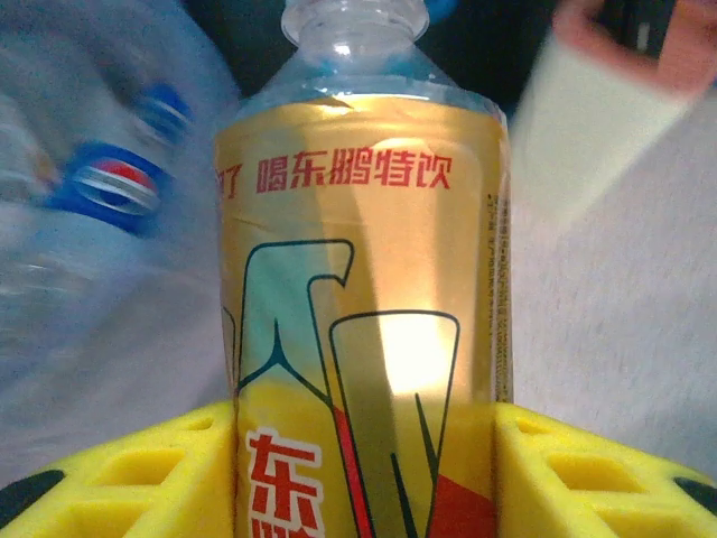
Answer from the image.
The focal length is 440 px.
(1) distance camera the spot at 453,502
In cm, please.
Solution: 7.2 centimetres.
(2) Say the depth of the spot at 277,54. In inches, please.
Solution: 17.7 inches.
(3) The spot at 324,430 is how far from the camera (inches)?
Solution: 2.7 inches.
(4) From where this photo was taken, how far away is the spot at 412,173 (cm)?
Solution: 7.2 centimetres.
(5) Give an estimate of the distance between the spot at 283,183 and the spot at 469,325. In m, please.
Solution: 0.040 metres.
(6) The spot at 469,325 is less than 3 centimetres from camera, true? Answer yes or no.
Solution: No.
